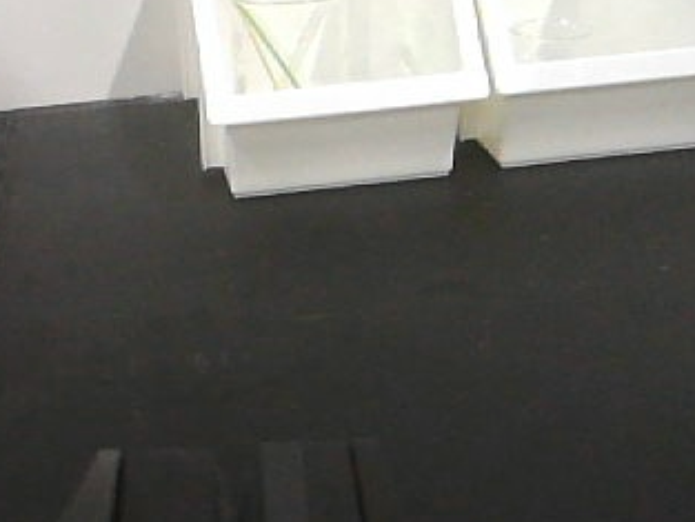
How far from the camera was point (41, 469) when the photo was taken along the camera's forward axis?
0.407m

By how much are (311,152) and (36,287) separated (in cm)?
17.5

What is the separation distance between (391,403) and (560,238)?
6.70 inches

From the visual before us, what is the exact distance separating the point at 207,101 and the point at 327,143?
0.075 metres

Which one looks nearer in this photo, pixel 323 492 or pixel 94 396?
pixel 323 492

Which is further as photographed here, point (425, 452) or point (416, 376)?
point (416, 376)

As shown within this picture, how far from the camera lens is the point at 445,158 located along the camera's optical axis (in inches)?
25.31

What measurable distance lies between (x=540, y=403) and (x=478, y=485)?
0.192 ft

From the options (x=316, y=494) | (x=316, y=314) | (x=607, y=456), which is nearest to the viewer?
(x=316, y=494)

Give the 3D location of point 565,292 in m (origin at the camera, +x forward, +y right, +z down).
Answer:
(0.526, 0.101, 0.015)

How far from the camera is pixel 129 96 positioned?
2.612 ft

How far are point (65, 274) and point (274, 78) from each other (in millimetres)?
197

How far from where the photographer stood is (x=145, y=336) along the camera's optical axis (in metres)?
0.494

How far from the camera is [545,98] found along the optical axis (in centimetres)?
63.3

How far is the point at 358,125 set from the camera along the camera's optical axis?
0.614 meters

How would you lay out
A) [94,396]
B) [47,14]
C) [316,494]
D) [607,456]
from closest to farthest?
[316,494] < [607,456] < [94,396] < [47,14]

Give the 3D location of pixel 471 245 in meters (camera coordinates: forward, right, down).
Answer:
(0.569, 0.063, -0.008)

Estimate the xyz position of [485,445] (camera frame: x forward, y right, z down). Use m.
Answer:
(0.422, 0.051, 0.070)

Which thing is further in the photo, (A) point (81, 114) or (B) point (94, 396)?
(A) point (81, 114)

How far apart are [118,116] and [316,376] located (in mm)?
361

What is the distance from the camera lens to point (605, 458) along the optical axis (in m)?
0.415

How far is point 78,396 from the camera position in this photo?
0.451 meters

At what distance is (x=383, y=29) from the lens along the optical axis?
751 millimetres
